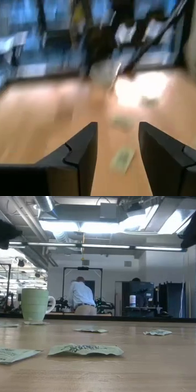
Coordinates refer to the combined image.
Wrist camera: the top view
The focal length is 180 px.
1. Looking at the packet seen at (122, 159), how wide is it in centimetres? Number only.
3.2
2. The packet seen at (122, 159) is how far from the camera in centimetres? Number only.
33.4
